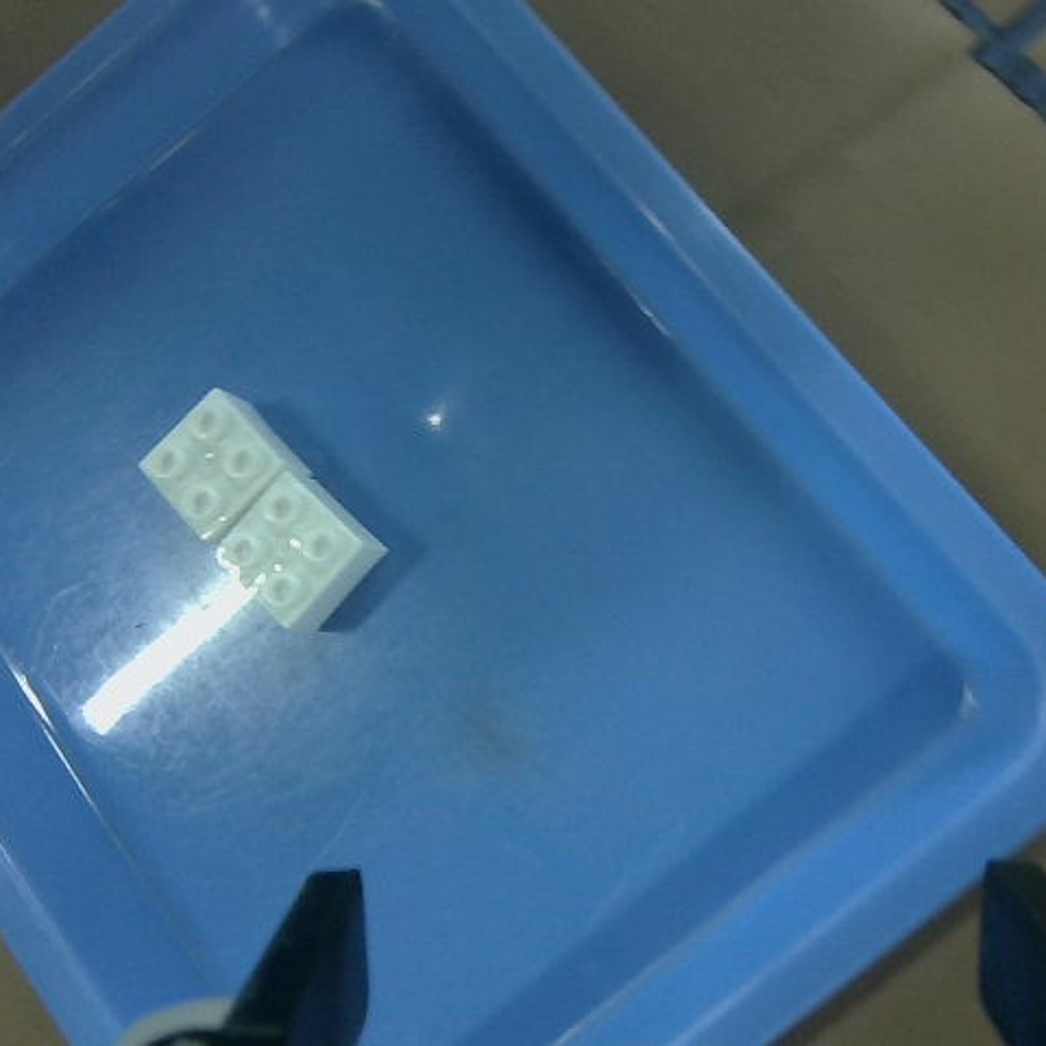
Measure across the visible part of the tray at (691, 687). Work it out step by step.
Real size ≈ 27.2 cm
Opposite edges: (1, 930), (756, 263)
Size in pixels = √((756 - 1)² + (930 - 263)²) = 1007 px
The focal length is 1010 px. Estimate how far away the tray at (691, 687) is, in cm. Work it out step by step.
Depth = focal length · real size / size in pixels = 1010 · 27.2 / 1007 = 27.3 cm
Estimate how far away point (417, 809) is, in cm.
29.2
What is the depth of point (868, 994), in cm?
26.8
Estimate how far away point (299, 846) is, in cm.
29.7
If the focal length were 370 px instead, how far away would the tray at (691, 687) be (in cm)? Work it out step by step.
Depth = focal length · real size / size in pixels = 370 · 27.2 / 1007 = 10.0 cm
